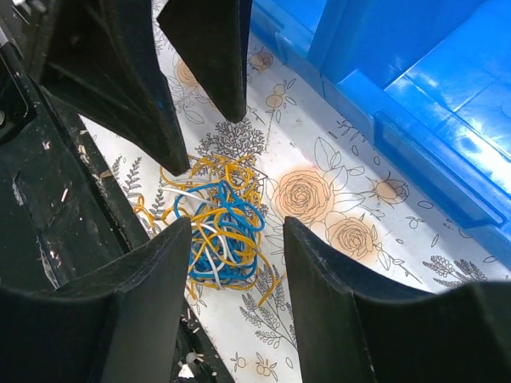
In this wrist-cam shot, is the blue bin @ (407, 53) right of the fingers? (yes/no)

Yes.

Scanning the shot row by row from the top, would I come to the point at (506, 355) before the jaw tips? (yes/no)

No.

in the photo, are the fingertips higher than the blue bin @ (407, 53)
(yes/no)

No.

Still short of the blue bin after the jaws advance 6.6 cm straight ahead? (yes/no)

Yes.

